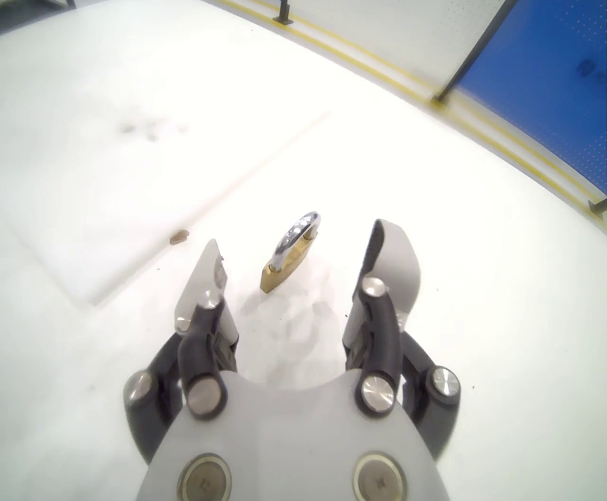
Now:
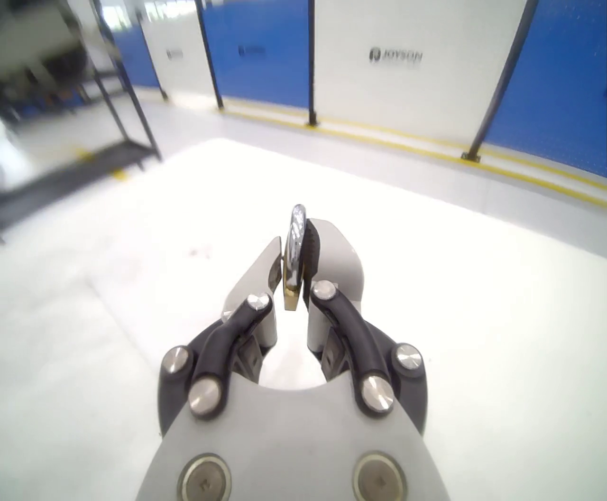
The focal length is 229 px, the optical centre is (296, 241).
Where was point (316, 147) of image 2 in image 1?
[283, 51]
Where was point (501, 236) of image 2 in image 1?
[498, 173]
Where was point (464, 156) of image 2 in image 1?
[434, 99]
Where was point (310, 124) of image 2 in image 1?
[279, 20]
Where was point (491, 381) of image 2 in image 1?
[485, 311]
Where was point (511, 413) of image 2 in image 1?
[502, 342]
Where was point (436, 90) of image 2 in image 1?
[426, 15]
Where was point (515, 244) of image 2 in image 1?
[509, 182]
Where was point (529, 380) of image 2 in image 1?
[516, 312]
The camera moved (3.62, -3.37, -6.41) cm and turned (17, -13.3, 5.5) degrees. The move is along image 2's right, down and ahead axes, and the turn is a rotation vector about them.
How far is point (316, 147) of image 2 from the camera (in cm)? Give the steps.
Match in image 1: (283, 51)
Lens distortion: too large to triangulate
Estimated depth ≈ 195.7 cm
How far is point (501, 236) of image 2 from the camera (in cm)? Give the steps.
Match in image 1: (498, 173)
Lens distortion: too large to triangulate
Estimated depth ≈ 29.5 cm
